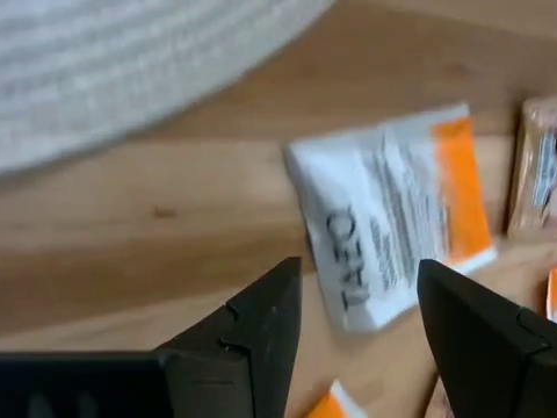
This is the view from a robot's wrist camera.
What side-to-side motion aligns the claw with the orange-and-white sachet located at (395,215)?
Answer:
The lateral shift required before the jaws line up with the orange-and-white sachet located at (395,215) is 1.2 cm to the right.
How much up-down offset separates the orange-and-white sachet located at (395,215) from the TCP's approach line in the tool frame?
Answer:
Viewed through the wrist-mounted camera, the orange-and-white sachet located at (395,215) is displaced vertically from the gripper's boresight by 0.7 cm up.
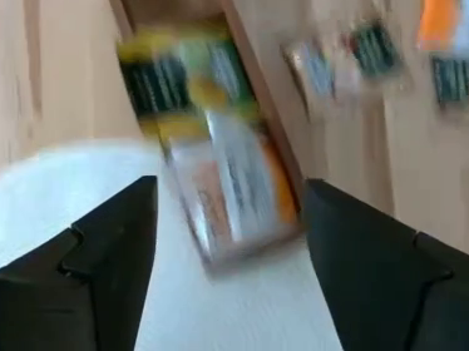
What side-to-side motion aligns the claw with the green-and-yellow sachet located at (173,75)?
Answer:
The lateral shift required before the jaws line up with the green-and-yellow sachet located at (173,75) is 2.8 cm to the left.
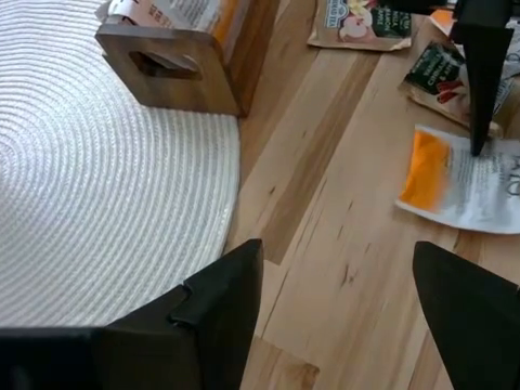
What side-to-side motion aligns the claw with the box located at (182,54)?
Answer:
The lateral shift required before the jaws line up with the box located at (182,54) is 8.5 cm to the left.
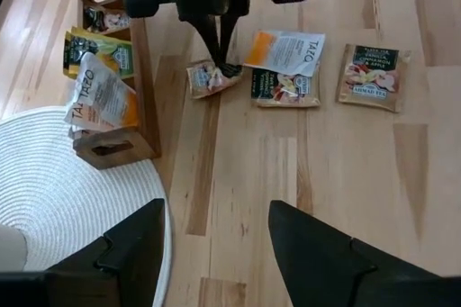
What side-to-side motion aligns the claw with the long brown wooden box located at (140,81)?
Answer:
The lateral shift required before the jaws line up with the long brown wooden box located at (140,81) is 7.2 cm to the left.
